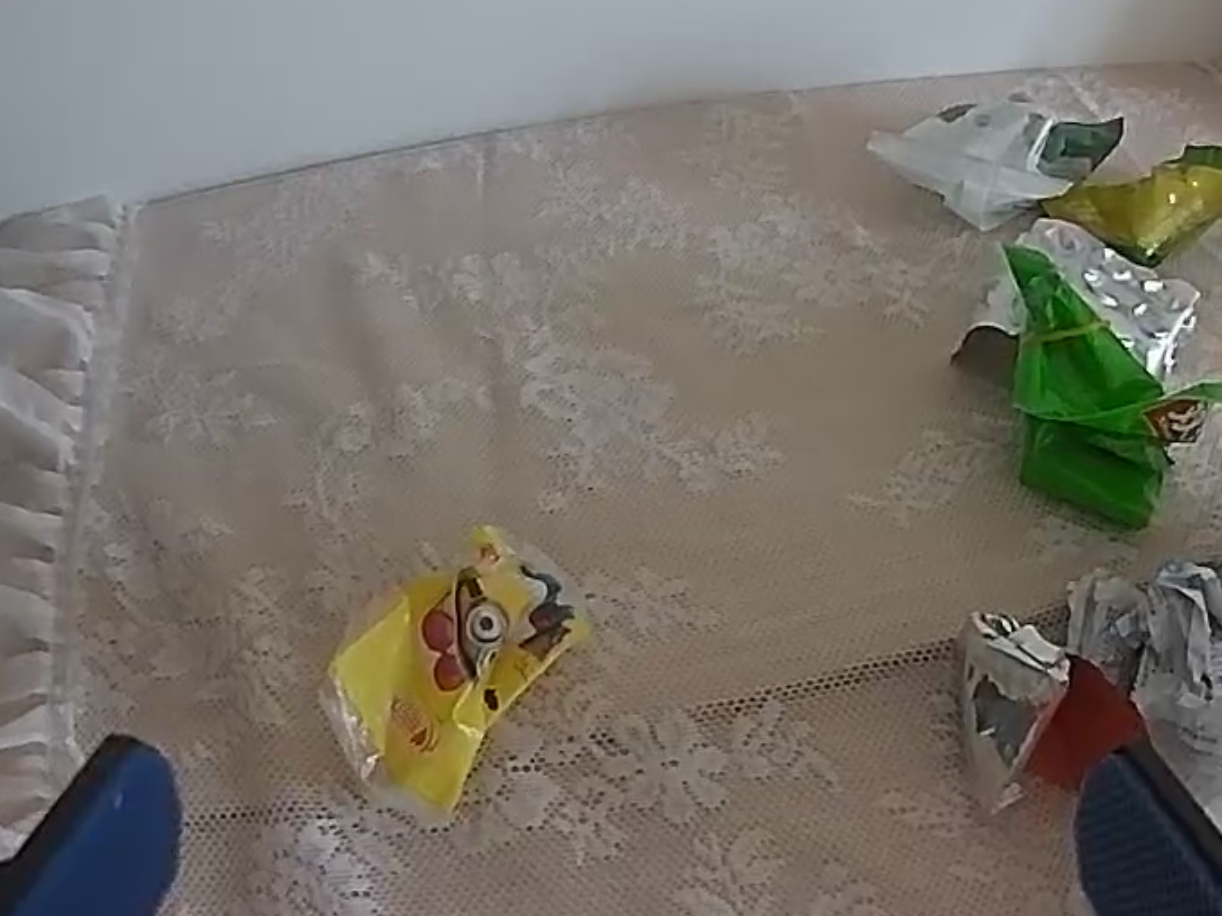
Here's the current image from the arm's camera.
Operator: When the wrist drifts left in the image from above the green snack packet seen at <1161, 209>, is it going away from or toward the yellow cartoon wrapper seen at <450, 648>?
Robot: toward
Operator: Suppose the picture is mirrored left-to-right. Is the yellow cartoon wrapper seen at <450, 648> then to the left or right of the green snack packet seen at <1161, 209>?
Robot: right
